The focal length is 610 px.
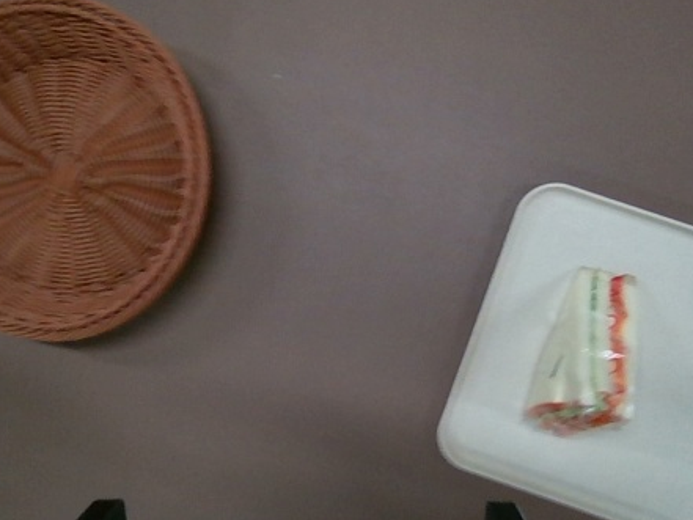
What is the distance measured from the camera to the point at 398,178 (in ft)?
1.81

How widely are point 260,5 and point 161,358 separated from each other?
1.103 feet

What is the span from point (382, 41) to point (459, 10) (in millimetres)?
71

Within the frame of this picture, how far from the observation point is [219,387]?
0.57 m

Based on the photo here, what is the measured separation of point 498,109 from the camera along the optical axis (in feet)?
1.78

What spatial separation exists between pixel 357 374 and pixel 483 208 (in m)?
0.19

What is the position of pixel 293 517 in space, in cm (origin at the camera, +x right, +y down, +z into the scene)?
(-5.1, 24.4, 55.8)

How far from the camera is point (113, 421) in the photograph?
58.0 centimetres

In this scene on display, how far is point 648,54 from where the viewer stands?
1.729 ft

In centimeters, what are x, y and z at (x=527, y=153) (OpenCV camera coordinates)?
(15.8, -9.2, 53.8)

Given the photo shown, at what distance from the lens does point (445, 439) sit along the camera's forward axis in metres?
0.54

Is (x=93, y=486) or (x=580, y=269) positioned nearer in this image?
(x=580, y=269)

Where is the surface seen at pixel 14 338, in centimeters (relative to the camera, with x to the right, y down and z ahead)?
(-32.4, 7.7, 59.3)

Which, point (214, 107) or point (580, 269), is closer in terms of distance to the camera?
point (580, 269)

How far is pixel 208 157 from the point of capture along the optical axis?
0.52m

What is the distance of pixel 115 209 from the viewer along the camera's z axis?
566 millimetres

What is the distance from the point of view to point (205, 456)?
56.9 cm

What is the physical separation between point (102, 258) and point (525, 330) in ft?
1.28

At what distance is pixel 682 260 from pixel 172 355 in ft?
1.53

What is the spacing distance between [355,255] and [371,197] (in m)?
0.05
